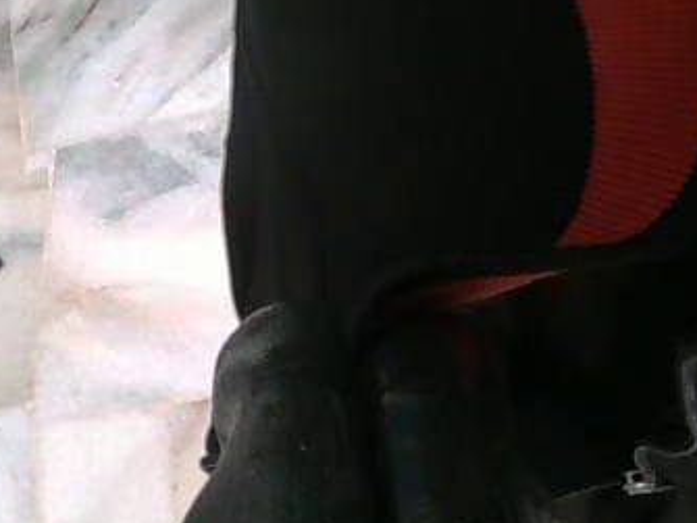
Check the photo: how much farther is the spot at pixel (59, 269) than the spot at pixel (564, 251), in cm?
82.6
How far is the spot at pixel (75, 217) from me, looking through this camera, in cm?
93.0
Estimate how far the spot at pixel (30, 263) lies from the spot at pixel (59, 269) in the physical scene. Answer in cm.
4.0
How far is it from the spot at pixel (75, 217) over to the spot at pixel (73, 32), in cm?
28.5
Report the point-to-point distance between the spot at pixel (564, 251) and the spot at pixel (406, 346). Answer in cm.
1.6
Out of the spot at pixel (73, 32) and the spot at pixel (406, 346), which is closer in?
spot at pixel (406, 346)
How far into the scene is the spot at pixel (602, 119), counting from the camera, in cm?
6.7
